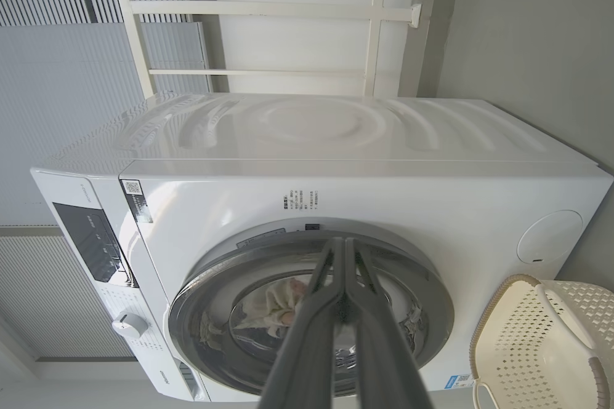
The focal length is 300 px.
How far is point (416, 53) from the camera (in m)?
1.003
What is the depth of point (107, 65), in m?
0.985
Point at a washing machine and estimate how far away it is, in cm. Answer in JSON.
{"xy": [202, 195], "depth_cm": 37.8}
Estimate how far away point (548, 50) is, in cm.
53.9
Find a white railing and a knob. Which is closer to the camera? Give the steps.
White railing: pixel (375, 12), depth ≈ 98.1 cm
Knob: pixel (129, 325), depth ≈ 49.1 cm
Depths: 49.1 < 98.1
Closer: knob
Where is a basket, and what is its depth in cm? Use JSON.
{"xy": [572, 361], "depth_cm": 51.7}
